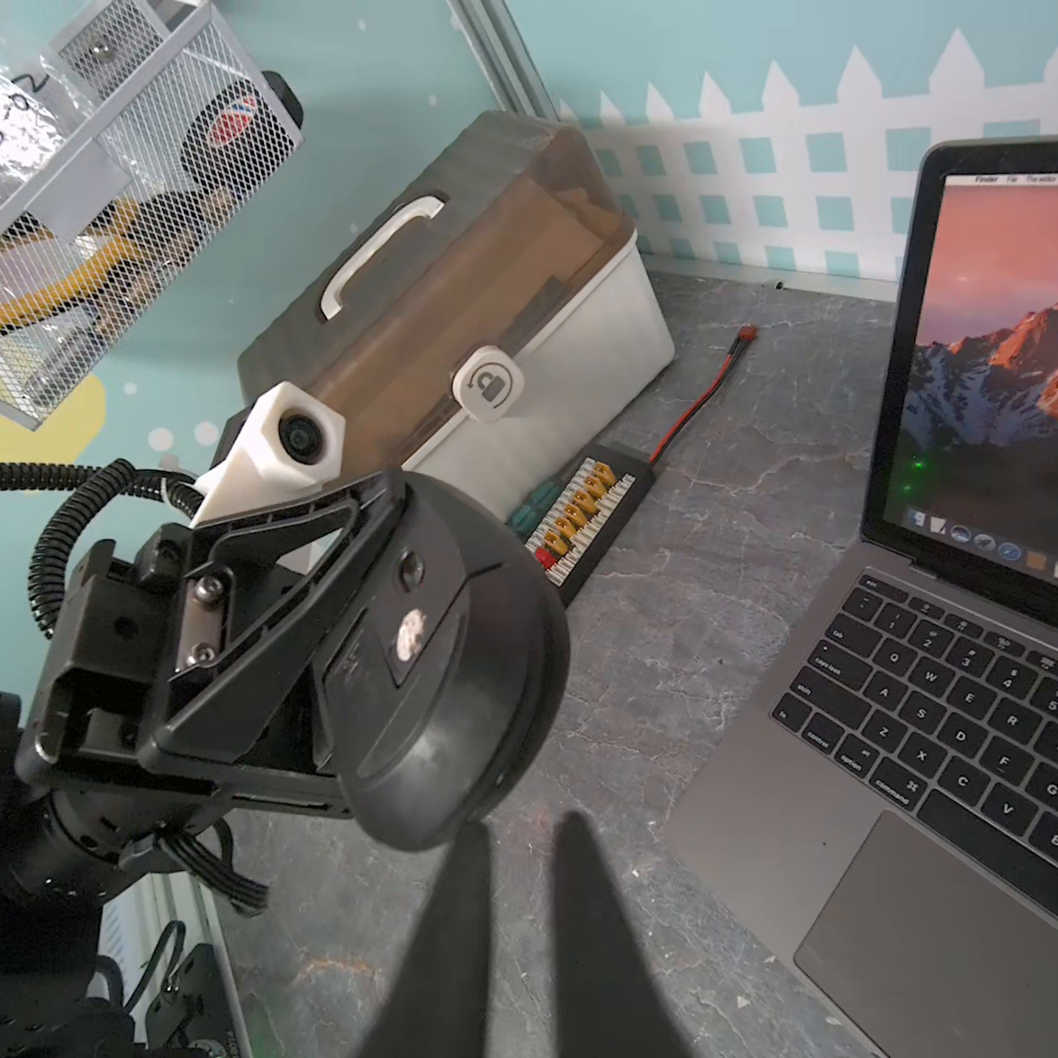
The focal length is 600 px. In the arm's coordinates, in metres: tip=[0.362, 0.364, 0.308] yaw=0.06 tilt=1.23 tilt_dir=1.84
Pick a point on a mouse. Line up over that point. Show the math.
Mouse: at (447, 673)
Spot straight below the gripper: (825, 1012)
Offset right in the image ≈ -0.008 m
Offset up in the image ≈ 0.028 m
Image right, in the arm's axes = (cos(yaw), sin(yaw)) = (cos(0.06), sin(0.06)) = (0.998, 0.060)
Image up, in the arm's axes = (-sin(yaw), cos(yaw)) = (-0.060, 0.998)
Move = offset right × image right + offset up × image up = -0.008 × (0.998, 0.060) + 0.028 × (-0.060, 0.998) = (-0.010, 0.027) m
Goal = tip + move = (0.362, 0.364) + (-0.010, 0.027) = (0.352, 0.391) m
Distance to move = √((-0.010)² + 0.027²) = 0.029 m
Lined up before moving (within 0.02 m)? 0.029 ≥ 0.02, so no
